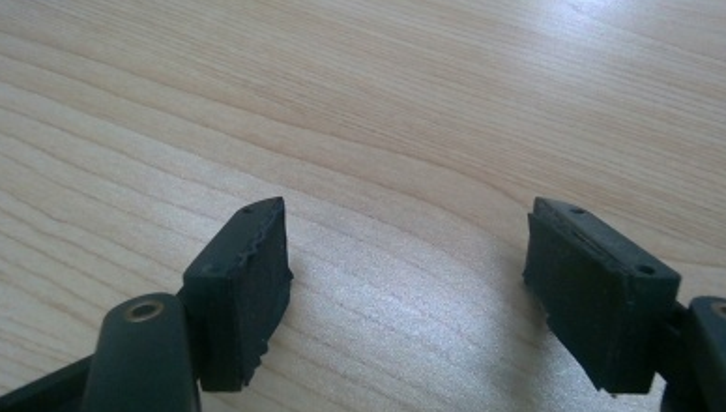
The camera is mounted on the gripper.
The distance between the lens and the surface at x=493, y=281 is 10.9cm.
Along the camera's viewing axis, the surface at x=470, y=270 is 11.0cm out.
Measured from the camera, the surface at x=180, y=47 is 15.8cm away.
The distance from the camera to the surface at x=40, y=231 is 12.1cm.
The camera depth at the surface at x=463, y=103 is 13.9cm.
